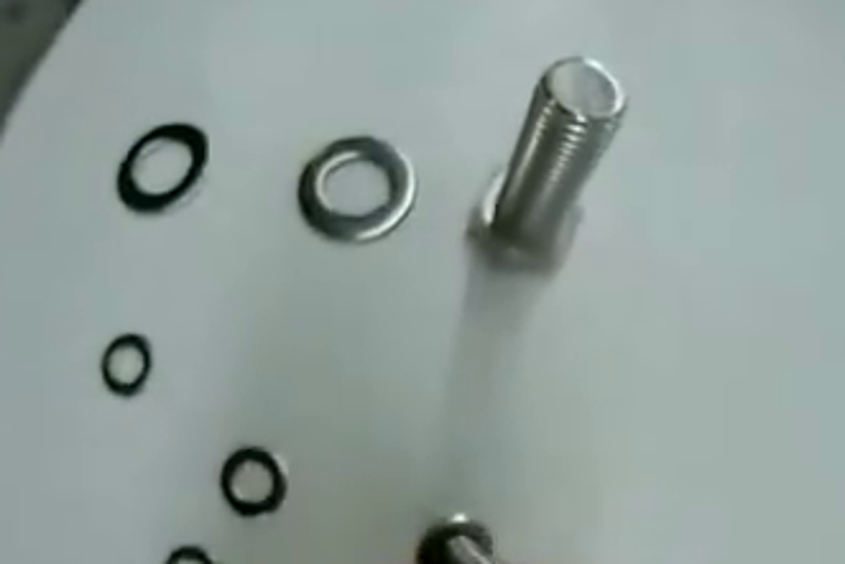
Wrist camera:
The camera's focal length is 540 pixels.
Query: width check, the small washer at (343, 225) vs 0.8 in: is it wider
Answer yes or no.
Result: Yes
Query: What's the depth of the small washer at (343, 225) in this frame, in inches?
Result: The small washer at (343, 225) is at a depth of 6.1 in.
